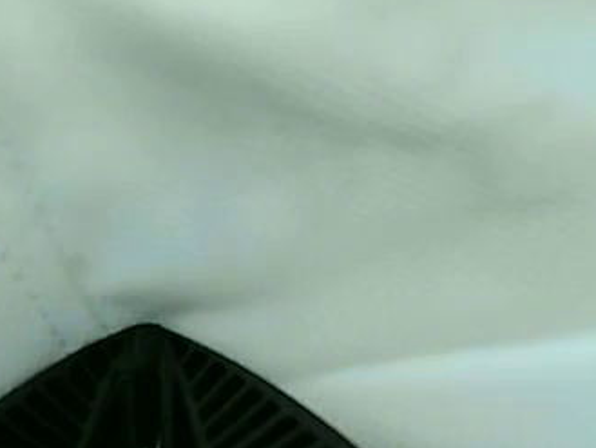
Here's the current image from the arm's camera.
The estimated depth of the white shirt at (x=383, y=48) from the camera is 13 cm.
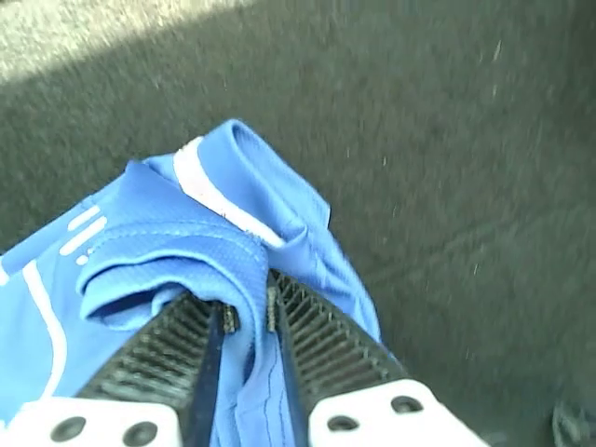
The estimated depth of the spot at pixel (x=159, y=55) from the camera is 21 cm.
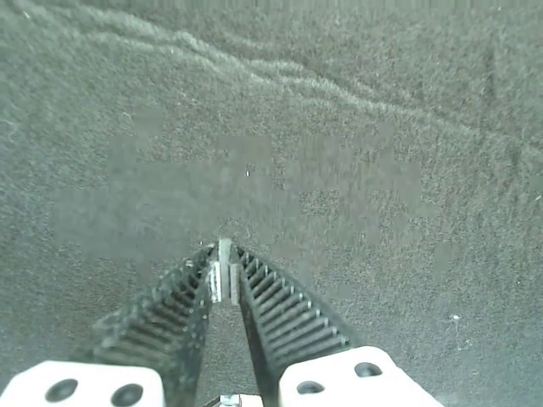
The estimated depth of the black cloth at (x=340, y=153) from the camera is 21 cm.
